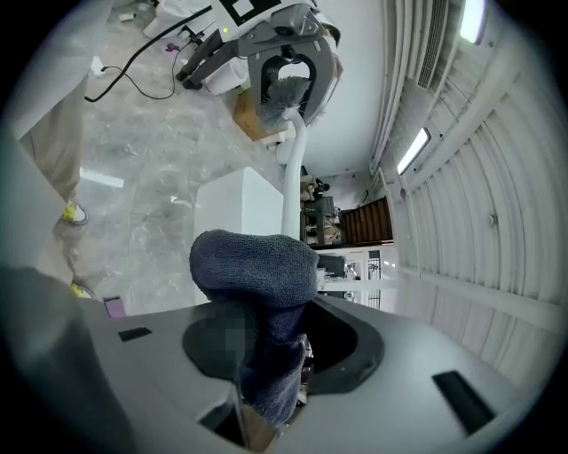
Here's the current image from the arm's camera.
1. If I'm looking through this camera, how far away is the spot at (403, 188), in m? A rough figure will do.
2.2m or so.
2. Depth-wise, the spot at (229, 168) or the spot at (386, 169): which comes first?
The nearer one is the spot at (229, 168).
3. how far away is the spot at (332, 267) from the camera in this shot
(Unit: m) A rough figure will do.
Looks like 3.3m.
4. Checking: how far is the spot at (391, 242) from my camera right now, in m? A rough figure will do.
Close to 2.9m.
